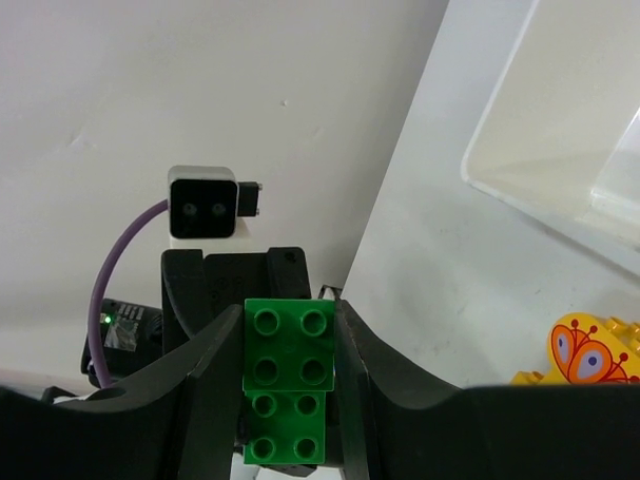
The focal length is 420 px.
(1) The green brick at (287, 332) is the destination. Which way should the yellow-orange lego at (589, 350) be pushed: left or right?
Solution: Left.
(2) Would getting the green brick at (287, 332) to the yellow-orange lego at (589, 350) involve moving it closer to the camera or farther from the camera?
Solution: Farther.
